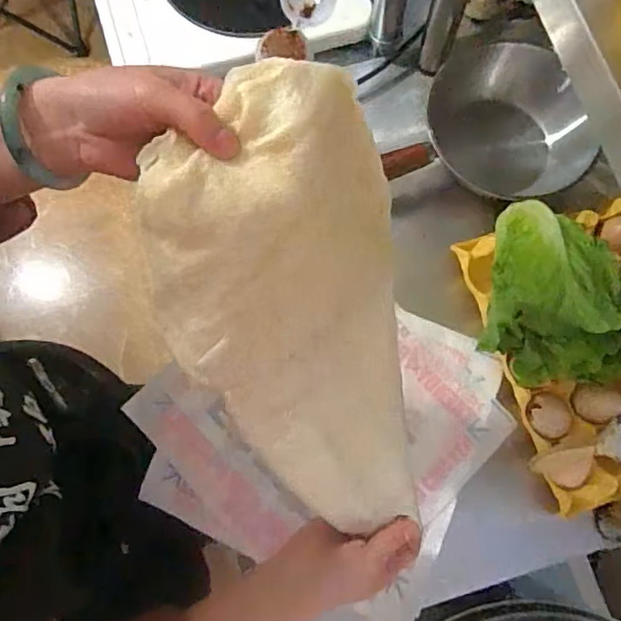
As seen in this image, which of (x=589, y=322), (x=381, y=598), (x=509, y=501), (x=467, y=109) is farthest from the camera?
(x=467, y=109)

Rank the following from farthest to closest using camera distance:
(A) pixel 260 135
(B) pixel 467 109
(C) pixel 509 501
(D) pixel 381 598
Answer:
(B) pixel 467 109 > (C) pixel 509 501 > (D) pixel 381 598 > (A) pixel 260 135

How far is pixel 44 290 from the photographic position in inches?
53.42

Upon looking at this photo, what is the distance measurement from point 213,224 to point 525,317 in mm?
303

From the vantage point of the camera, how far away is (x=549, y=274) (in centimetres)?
48.8

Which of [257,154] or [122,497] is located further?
[122,497]

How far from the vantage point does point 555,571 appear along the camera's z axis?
0.72m

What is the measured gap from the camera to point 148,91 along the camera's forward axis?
11.37 inches

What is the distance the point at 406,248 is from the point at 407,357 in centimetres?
14.2

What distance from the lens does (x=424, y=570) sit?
0.53m

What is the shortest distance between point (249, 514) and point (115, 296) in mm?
967

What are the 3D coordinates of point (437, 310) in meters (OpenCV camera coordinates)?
(0.141, 0.000, 0.617)

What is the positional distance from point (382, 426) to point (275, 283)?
0.488ft

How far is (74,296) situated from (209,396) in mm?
953

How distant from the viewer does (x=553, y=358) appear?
18.39 inches

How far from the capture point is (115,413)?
0.56 meters

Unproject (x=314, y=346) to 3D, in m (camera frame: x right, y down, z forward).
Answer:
(0.003, 0.024, 0.365)

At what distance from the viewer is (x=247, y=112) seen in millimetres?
298

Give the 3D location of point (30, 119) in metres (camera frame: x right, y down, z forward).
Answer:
(-0.155, -0.105, 0.307)

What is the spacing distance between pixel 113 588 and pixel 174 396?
178mm

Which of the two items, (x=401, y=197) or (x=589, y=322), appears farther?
(x=401, y=197)

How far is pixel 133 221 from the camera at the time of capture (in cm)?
133.1

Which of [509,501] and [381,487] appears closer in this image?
[381,487]
